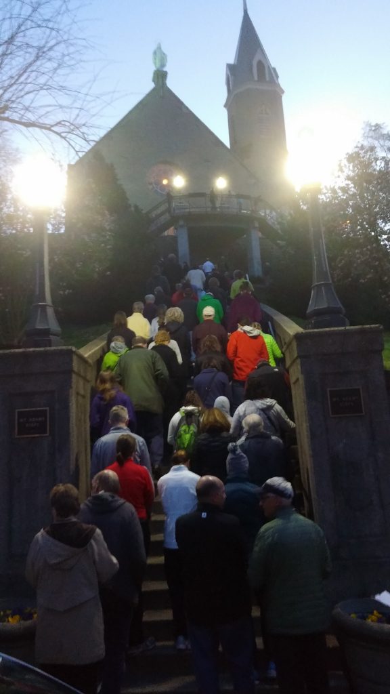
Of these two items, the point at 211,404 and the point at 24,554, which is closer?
the point at 24,554

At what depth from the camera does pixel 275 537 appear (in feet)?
13.2

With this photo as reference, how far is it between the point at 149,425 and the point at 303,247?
1710 centimetres

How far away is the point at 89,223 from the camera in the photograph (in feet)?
73.0

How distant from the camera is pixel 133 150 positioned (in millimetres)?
35188

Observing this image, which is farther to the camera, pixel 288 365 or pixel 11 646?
pixel 288 365

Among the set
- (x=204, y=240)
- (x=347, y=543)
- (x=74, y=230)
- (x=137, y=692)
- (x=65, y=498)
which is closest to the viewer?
(x=65, y=498)

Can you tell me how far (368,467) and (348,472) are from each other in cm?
20

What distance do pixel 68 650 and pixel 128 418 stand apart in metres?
3.01

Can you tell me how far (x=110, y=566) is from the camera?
13.5 feet

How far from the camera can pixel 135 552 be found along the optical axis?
459 cm

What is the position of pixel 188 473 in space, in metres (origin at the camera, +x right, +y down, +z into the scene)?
(-0.06, 1.13, 5.63)

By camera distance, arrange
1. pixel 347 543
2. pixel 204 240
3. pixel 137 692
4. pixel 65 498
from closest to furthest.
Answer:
pixel 65 498 < pixel 137 692 < pixel 347 543 < pixel 204 240

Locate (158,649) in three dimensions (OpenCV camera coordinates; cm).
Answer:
(-31, 261, 545)

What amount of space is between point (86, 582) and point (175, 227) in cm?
2672

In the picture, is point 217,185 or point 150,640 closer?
point 150,640

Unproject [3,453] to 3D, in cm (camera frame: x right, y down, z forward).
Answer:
(-193, 107, 636)

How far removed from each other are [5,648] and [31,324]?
10.5 feet

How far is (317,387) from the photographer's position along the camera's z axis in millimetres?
6336

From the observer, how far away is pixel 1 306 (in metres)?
18.5

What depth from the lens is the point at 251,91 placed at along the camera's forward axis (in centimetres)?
4662

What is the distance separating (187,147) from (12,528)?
107 ft

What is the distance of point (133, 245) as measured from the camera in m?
24.4
